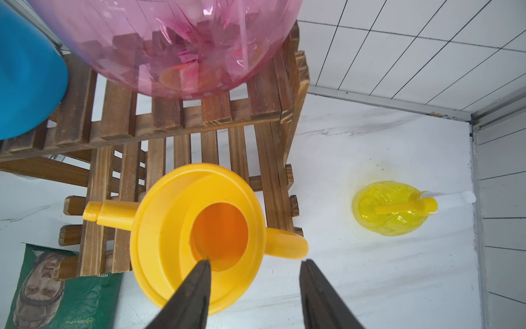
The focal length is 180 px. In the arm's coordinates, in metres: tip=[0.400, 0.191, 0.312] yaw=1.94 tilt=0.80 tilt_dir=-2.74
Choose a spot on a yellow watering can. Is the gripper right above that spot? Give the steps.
Yellow watering can: at (198, 218)
Going straight down, the gripper lands at: (258, 262)
Error right in the image ≈ -0.045 m
Error up in the image ≈ 0.027 m
Image right, in the arm's axes = (cos(yaw), sin(yaw)) = (cos(1.94), sin(1.94)) = (-0.361, 0.933)
Image up, in the arm's axes = (-sin(yaw), cos(yaw)) = (-0.933, -0.361)
Move = error right × image right + error up × image up = -0.045 × (-0.361, 0.933) + 0.027 × (-0.933, -0.361) = (-0.009, -0.052) m
New position = tip + move = (0.400, 0.191) + (-0.009, -0.052) = (0.391, 0.139) m
Distance to move = √((-0.009)² + (-0.052)²) = 0.053 m
Lined up (within 0.02 m)? 0.053 ≥ 0.02, so no
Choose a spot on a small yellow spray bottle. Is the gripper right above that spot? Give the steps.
Small yellow spray bottle: at (391, 208)
Going straight down, the gripper lands at: (258, 262)
Error right in the image ≈ 0.181 m
Error up in the image ≈ 0.049 m
Image right, in the arm's axes = (cos(yaw), sin(yaw)) = (cos(1.94), sin(1.94)) = (-0.361, 0.933)
Image up, in the arm's axes = (-sin(yaw), cos(yaw)) = (-0.933, -0.361)
Move = error right × image right + error up × image up = 0.181 × (-0.361, 0.933) + 0.049 × (-0.933, -0.361) = (-0.111, 0.151) m
New position = tip + move = (0.400, 0.191) + (-0.111, 0.151) = (0.289, 0.342) m
Distance to move = √((-0.111)² + 0.151²) = 0.187 m
Lined up (within 0.02 m)? 0.187 ≥ 0.02, so no
